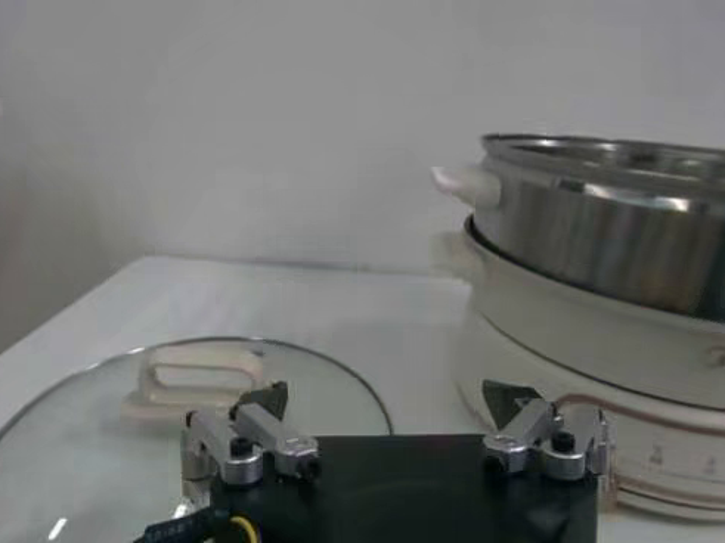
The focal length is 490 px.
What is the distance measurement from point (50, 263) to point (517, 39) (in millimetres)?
729

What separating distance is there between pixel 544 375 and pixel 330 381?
0.189 meters

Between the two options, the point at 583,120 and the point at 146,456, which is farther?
the point at 583,120

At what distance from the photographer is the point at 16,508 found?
286mm

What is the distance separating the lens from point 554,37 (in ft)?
1.957

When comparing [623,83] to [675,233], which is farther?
[623,83]

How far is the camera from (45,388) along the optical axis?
0.397m

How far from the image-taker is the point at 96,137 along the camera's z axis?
66.0 cm

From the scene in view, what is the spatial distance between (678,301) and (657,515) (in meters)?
0.159

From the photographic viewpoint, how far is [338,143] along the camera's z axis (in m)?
0.651

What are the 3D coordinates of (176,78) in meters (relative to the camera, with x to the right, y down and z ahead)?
(-0.243, -0.250, 0.630)

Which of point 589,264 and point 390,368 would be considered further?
point 390,368

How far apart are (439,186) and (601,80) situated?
40.0 cm

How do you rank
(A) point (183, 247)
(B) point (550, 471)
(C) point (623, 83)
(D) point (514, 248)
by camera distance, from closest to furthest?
(B) point (550, 471) → (D) point (514, 248) → (C) point (623, 83) → (A) point (183, 247)

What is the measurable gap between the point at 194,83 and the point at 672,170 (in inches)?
22.17

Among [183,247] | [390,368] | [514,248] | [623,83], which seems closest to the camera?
[514,248]

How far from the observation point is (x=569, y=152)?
469 mm

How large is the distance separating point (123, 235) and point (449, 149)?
0.483 m

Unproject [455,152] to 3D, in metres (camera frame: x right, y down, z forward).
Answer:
(0.124, -0.158, 0.650)

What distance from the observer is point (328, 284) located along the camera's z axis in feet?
2.141

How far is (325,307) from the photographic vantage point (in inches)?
22.90

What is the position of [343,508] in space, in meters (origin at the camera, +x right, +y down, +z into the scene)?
(-0.006, 0.070, 0.141)

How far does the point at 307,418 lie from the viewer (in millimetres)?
387
